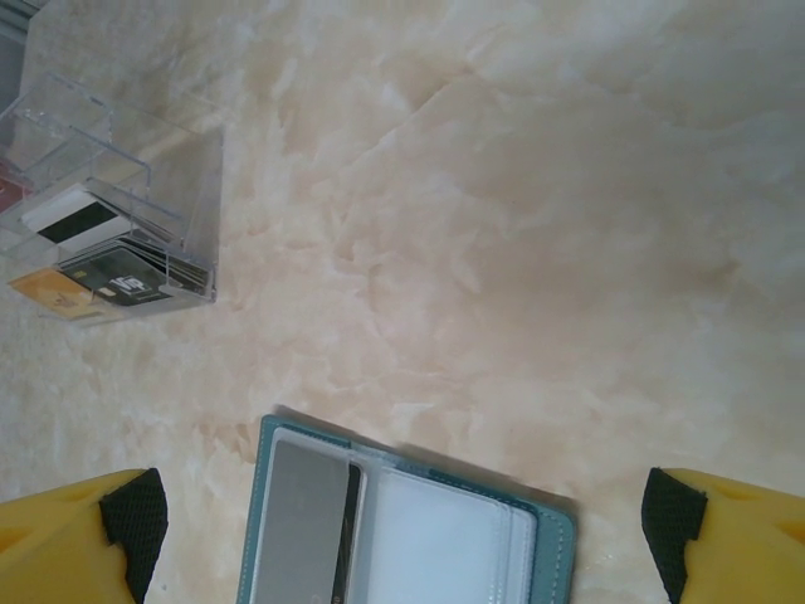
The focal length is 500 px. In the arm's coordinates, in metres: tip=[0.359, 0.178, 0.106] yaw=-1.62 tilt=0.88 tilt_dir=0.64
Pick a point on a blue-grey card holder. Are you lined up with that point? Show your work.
Blue-grey card holder: pixel (440, 537)
Going straight down, the gripper lands at: (572, 451)
Gap right in the image ≈ -0.048 m
Gap up in the image ≈ -0.033 m
Image right, in the arm's axes = (cos(yaw), sin(yaw)) = (cos(-1.62), sin(-1.62)) = (-0.049, -0.999)
Image up, in the arm's axes = (-sin(yaw), cos(yaw)) = (0.999, -0.049)
Move = gap right × image right + gap up × image up = -0.048 × (-0.049, -0.999) + (-0.033) × (0.999, -0.049) = (-0.031, 0.050) m
Goal = tip + move = (0.359, 0.178) + (-0.031, 0.050) = (0.328, 0.228) m
Length of the move = √((-0.031)² + 0.050²) = 0.059 m
Lined up (within 0.02 m)? 0.059 ≥ 0.02, so no
